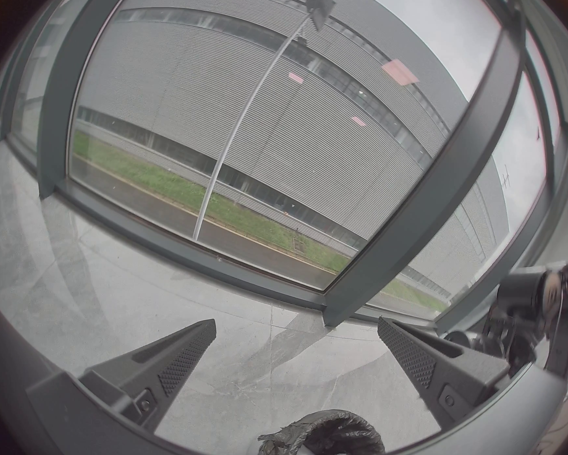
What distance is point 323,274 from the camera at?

70.7 centimetres

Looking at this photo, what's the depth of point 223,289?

56.5 centimetres

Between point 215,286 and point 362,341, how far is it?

72.7 centimetres

